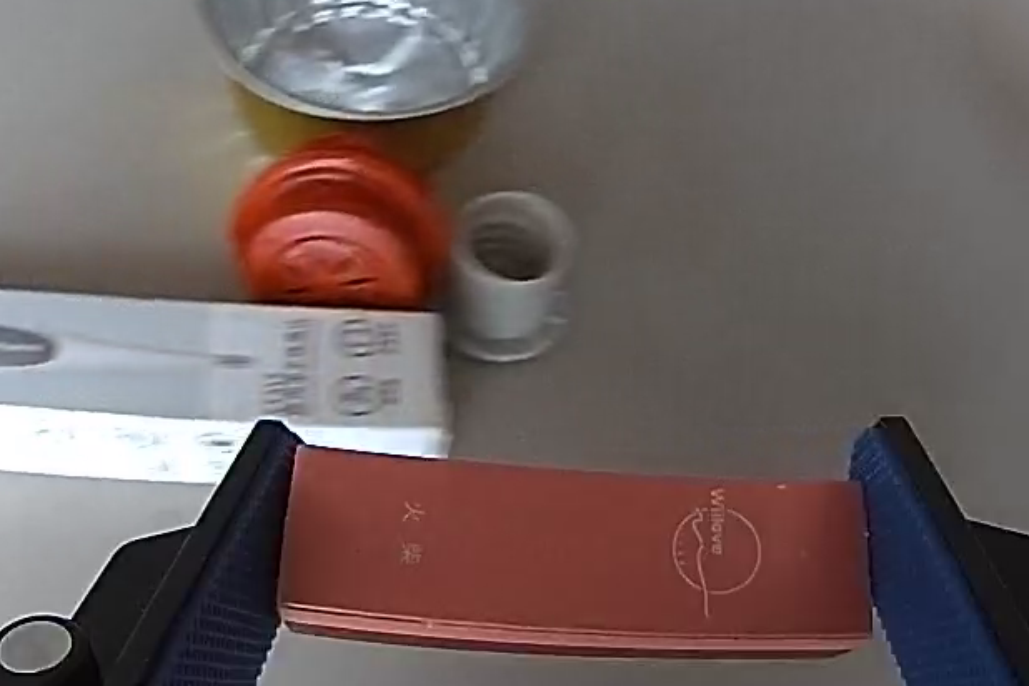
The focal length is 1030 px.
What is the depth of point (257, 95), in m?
0.216
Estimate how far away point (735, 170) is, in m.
0.274
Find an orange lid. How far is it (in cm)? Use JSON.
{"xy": [337, 228], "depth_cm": 19.1}
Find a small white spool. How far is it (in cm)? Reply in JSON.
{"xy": [516, 270], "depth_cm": 22.0}
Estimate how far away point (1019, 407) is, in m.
0.246
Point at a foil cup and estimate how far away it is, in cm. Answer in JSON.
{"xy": [367, 17], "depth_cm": 27.7}
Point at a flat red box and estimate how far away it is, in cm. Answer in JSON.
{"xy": [575, 566], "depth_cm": 10.4}
